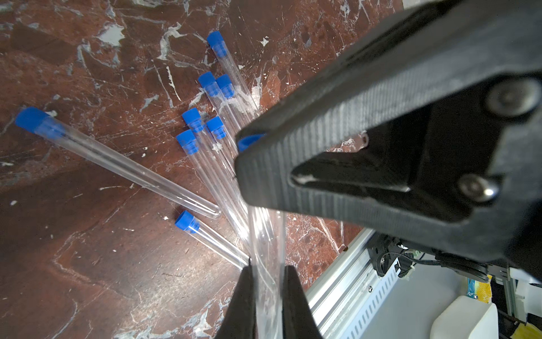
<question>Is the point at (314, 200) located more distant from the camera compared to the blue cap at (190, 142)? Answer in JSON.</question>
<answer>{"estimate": false}</answer>
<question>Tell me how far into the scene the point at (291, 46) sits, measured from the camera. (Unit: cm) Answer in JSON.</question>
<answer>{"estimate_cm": 26.4}</answer>
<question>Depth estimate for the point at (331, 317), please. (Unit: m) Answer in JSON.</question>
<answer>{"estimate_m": 0.289}</answer>
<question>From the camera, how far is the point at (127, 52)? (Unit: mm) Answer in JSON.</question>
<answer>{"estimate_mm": 170}</answer>
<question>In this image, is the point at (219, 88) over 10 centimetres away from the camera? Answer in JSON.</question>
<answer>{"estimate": true}</answer>
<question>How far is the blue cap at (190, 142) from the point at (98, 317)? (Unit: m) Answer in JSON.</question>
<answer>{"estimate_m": 0.155}</answer>
